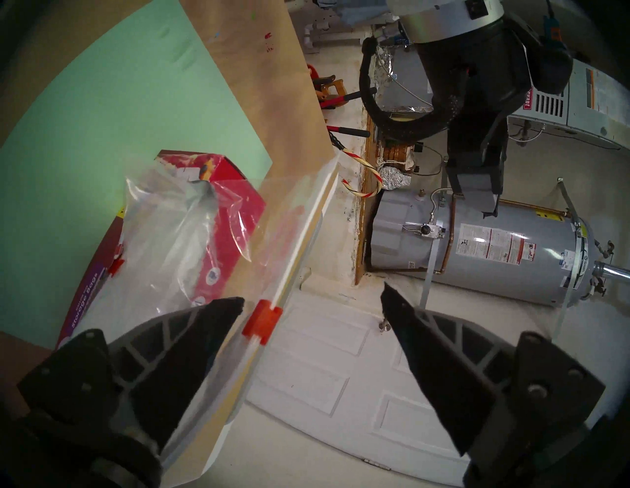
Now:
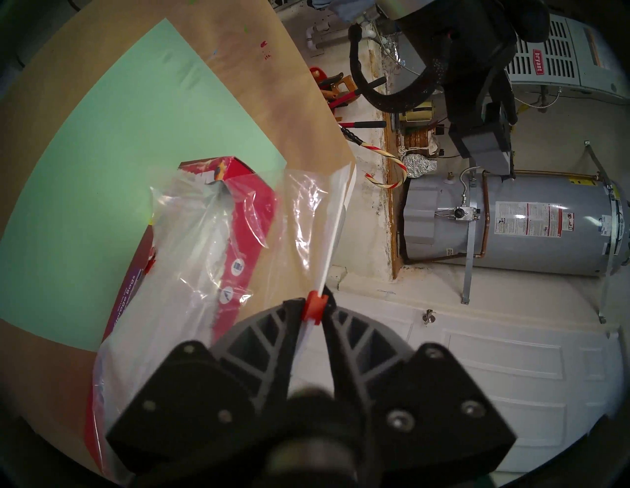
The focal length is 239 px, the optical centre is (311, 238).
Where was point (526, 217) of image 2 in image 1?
[488, 241]
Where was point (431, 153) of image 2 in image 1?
[407, 168]
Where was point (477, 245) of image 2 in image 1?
[438, 261]
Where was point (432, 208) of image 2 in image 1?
[401, 222]
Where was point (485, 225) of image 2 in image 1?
[448, 244]
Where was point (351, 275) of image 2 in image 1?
[315, 276]
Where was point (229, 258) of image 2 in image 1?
[205, 266]
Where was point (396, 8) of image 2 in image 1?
[420, 32]
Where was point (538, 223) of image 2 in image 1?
[499, 249]
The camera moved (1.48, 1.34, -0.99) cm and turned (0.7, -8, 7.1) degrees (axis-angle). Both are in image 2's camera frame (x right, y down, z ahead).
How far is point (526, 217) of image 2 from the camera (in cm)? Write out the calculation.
Match in image 1: (488, 241)
Lens distortion: too large to triangulate
Depth: about 116.5 cm
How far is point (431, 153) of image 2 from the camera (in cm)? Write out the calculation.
Match in image 1: (407, 168)
Lens distortion: small
Without the rotation = (407, 168) rotated by (-0.7, 8, -7.1) degrees = (438, 152)
Shift in x = 438 - 431 = 7 px, too small to triangulate
Depth: about 145.2 cm
